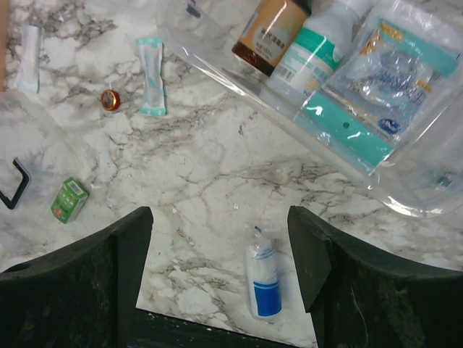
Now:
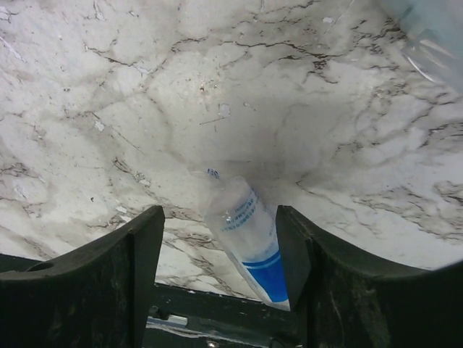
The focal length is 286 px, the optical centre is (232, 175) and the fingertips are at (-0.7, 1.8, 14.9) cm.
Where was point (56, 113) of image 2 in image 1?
[154, 203]
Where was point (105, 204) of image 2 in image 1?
[166, 257]
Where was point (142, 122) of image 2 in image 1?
[196, 210]
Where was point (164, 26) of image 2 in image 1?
[212, 169]
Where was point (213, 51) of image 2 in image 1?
[232, 179]
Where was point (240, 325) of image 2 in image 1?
out of view
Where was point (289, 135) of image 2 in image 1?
[266, 219]
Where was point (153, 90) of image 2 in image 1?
[203, 194]
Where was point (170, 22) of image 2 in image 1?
[215, 167]
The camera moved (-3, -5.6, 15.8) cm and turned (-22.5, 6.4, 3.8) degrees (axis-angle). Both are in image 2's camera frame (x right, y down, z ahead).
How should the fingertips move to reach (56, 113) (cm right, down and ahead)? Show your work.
Same point in image 1: (154, 203)
Lens distortion: small
With the camera's turn undone = (154, 203) rotated by (22.5, -6.4, -3.8) degrees = (113, 94)
Parallax in x = 113 - 56 = 57 px
Pixels from centre = 113 - 232 = -119 px
Depth = (focal length × move right - pixels from centre × move ahead) / parallax = (286 × (-3) - (-119) × 15.8) / 57 = (-858 - (-1880.2)) / 57 = 1022.2 / 57 = 17.9 cm
Right of the camera ≈ -11.2 cm
Down from the camera ≈ -3.9 cm
Offset = (right, down, depth) - fingertips = (-11.2, -3.9, 17.9) - (-0.7, 1.8, 14.9) = (-10.5, -5.7, 3.0) cm
Between the fingers? no
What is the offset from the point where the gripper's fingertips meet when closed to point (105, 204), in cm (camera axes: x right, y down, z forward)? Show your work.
Same point in image 1: (166, 257)
Lens distortion: small
With the camera's turn undone = (166, 257) rotated by (22.5, -6.4, -3.8) degrees = (136, 148)
Parallax in y = 148 - 204 = -56 px
Pixels from centre = 148 - 175 = -27 px
Depth = (focal length × move down - pixels from centre × move ahead) / parallax = (286 × (-5.6) - (-27) × 15.8) / (-56) = (-1601.6 - (-426.6)) / (-56) = -1175 / (-56) = 21.0 cm
Right of the camera = (x - centre x) × depth / focal length = (105 - 232) × 21.0 / 286 = -9.3 cm
Down from the camera = (y - centre y) × depth / focal length = (204 - 175) × 21.0 / 286 = 2.1 cm
Offset = (right, down, depth) - fingertips = (-9.3, 2.1, 21.0) - (-0.7, 1.8, 14.9) = (-8.6, 0.3, 6.1) cm
Between the fingers? no
